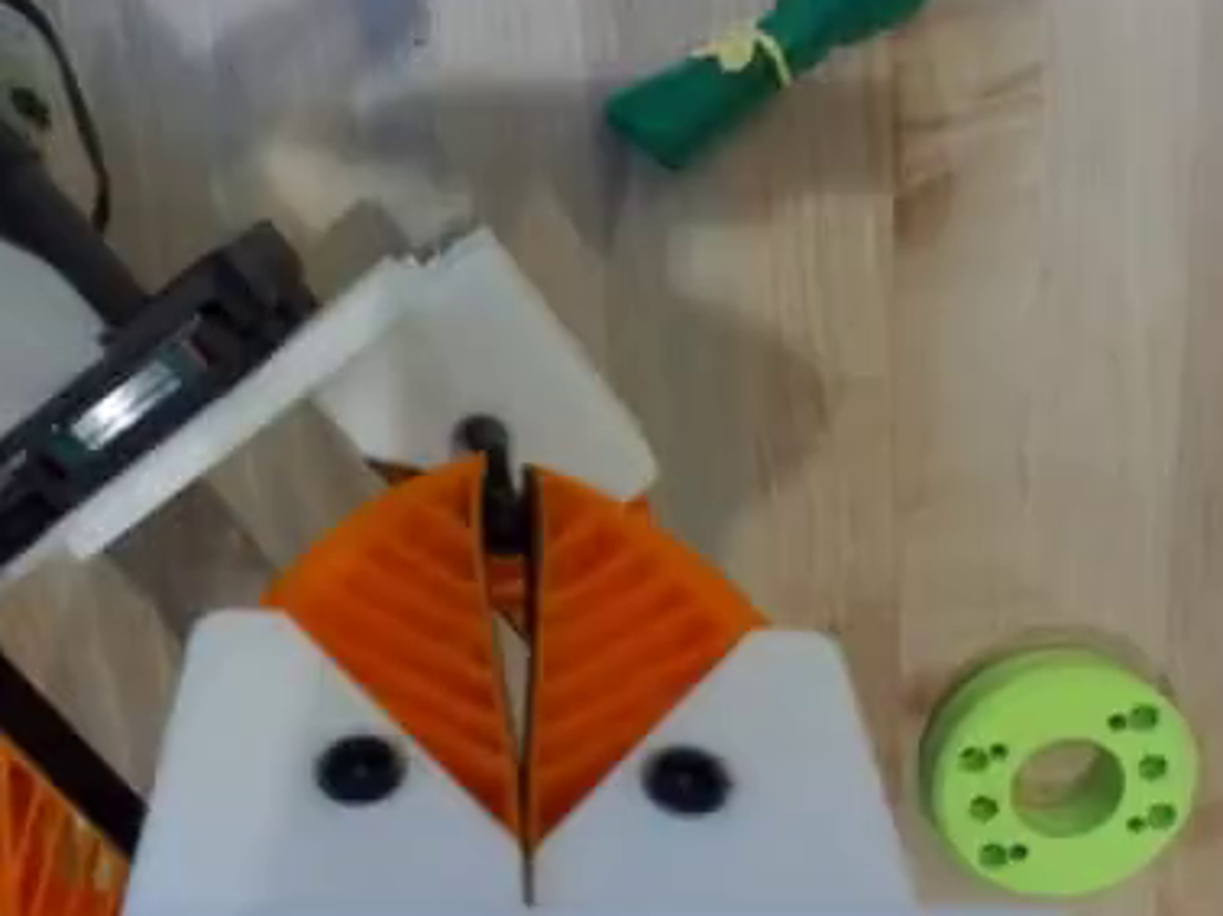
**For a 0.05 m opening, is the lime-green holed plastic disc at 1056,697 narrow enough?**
no

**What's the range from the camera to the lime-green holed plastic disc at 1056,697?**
0.391 m

